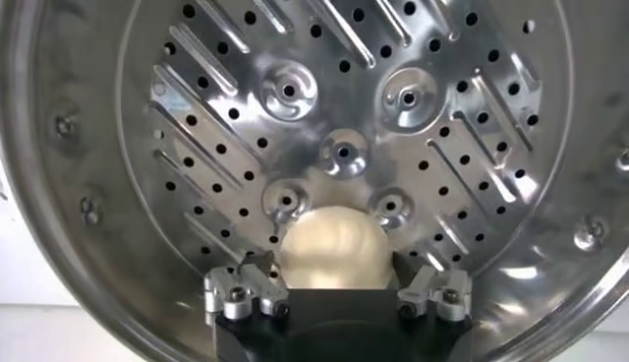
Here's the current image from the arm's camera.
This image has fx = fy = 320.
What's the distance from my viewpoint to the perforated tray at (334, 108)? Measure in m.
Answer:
The camera is 0.197 m from the perforated tray at (334, 108).
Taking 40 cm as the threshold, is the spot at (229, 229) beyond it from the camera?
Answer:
no
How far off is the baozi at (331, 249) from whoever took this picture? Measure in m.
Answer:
I'd say 0.226 m.
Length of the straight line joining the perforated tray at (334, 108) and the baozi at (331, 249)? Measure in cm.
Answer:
They're about 9.6 cm apart.
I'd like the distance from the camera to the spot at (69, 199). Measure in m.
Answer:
0.161 m, roughly.
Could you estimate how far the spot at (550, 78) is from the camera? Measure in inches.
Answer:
I'd estimate 7.4 in.
